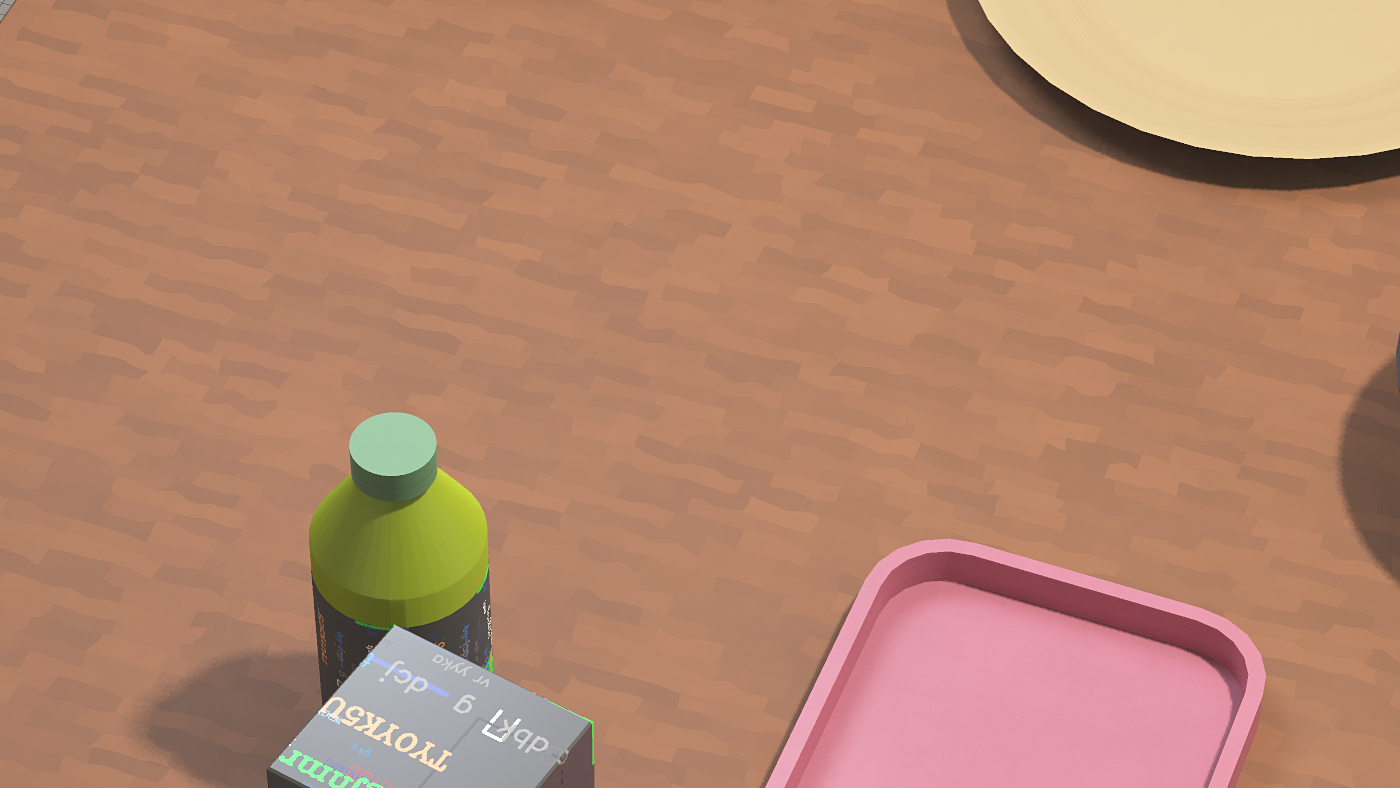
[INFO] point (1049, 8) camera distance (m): 1.89
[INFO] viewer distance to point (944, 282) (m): 1.80
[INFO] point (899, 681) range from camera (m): 1.65
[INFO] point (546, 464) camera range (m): 1.73
